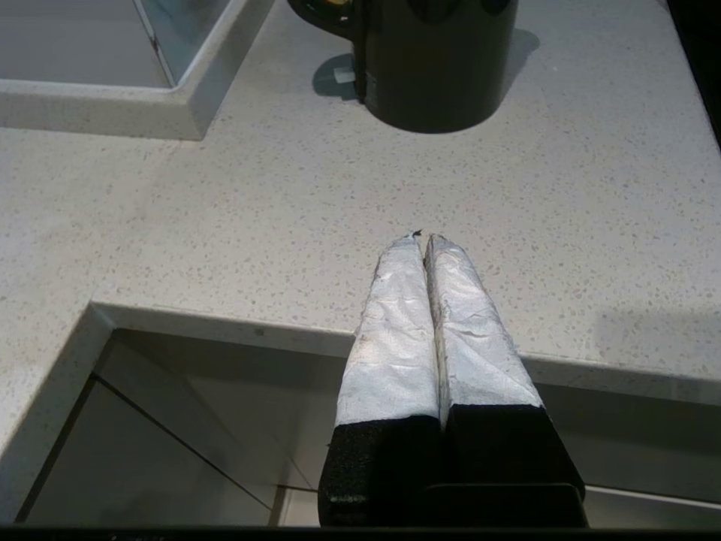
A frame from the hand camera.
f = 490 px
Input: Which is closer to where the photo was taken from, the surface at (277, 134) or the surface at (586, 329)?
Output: the surface at (586, 329)
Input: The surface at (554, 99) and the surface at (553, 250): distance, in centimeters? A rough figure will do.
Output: 19 cm
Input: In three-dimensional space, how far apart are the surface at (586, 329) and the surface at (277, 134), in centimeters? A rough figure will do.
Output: 31 cm
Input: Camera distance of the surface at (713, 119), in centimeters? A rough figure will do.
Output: 43 cm
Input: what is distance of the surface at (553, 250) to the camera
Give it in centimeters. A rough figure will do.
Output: 36 cm
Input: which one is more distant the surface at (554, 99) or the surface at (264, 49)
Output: the surface at (264, 49)
